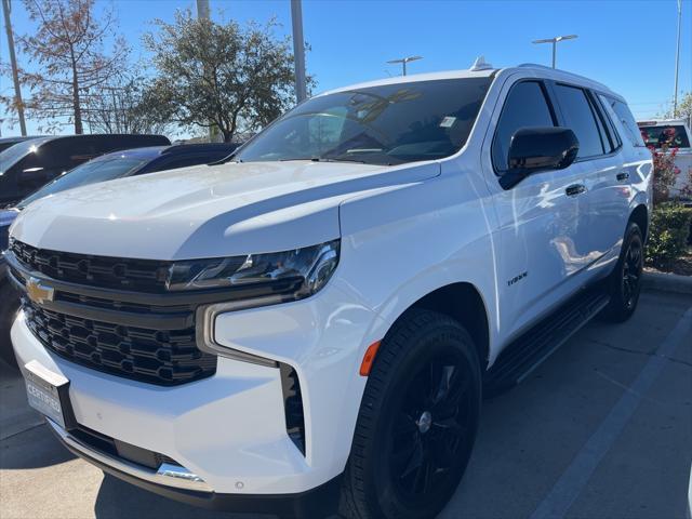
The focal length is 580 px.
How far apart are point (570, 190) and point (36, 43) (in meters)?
15.3

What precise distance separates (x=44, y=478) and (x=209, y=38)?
1245 cm

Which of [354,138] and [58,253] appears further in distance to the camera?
[354,138]

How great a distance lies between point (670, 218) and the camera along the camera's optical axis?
6.66m

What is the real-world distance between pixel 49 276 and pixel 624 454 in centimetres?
292

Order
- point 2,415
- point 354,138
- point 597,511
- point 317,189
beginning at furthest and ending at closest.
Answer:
1. point 2,415
2. point 354,138
3. point 597,511
4. point 317,189

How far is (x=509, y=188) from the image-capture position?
2.87m

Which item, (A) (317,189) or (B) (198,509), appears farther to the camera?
(B) (198,509)

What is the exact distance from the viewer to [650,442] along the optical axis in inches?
126

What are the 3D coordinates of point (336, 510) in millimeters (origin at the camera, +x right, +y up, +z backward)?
(-33, -898, -2059)

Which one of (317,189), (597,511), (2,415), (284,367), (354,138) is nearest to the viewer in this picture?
(284,367)

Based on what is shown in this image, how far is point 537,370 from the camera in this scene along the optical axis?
4.17m

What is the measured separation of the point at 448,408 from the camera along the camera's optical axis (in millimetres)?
2479

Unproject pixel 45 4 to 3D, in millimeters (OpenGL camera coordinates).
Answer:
(-7574, 6427, -14547)

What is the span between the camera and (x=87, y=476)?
10.0ft

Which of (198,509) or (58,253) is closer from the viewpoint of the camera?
(58,253)

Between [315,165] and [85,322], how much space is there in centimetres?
128

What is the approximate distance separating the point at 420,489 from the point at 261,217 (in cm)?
134

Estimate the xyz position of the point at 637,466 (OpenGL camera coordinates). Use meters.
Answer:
(1.50, -1.07, -2.96)

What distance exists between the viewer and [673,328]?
499 cm

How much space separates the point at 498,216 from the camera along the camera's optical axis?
2.76m

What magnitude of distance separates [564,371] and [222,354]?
10.2 ft

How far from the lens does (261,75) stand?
1420 centimetres
